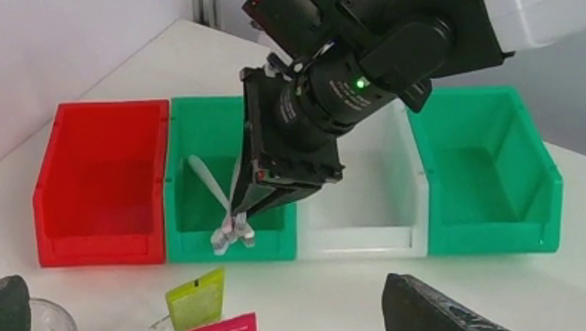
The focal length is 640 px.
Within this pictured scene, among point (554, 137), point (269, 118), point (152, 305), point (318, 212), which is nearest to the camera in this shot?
point (269, 118)

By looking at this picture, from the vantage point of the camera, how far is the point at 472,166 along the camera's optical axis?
726 millimetres

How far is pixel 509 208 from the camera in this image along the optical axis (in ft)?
2.236

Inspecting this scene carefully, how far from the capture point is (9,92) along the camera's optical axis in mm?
685

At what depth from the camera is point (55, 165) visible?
0.615 m

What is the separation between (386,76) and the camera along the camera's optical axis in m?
0.416

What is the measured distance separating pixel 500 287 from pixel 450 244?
0.209 feet

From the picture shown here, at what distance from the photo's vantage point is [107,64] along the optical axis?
822 millimetres

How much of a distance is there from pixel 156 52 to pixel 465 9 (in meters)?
0.572

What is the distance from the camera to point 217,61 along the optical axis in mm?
860

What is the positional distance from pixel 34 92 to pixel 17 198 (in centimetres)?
13.2

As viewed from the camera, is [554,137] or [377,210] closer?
[377,210]

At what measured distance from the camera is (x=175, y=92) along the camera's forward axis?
808mm

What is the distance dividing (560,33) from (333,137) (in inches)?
6.83

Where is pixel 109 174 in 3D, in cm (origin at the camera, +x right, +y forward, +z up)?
(-20.5, 69.2, -1.0)

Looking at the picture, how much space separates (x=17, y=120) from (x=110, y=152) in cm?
12.4

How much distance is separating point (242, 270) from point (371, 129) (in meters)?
0.217

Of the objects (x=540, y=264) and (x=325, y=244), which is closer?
(x=325, y=244)

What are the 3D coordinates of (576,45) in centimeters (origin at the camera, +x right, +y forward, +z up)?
(30.6, 74.9, 12.9)

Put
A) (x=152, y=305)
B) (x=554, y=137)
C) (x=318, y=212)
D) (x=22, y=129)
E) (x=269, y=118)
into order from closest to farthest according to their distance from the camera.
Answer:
(x=269, y=118) → (x=152, y=305) → (x=318, y=212) → (x=22, y=129) → (x=554, y=137)

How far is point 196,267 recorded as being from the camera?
61.2 cm

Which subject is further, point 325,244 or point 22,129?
point 22,129

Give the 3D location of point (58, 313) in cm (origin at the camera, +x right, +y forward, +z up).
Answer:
(-16.9, 43.7, -10.7)
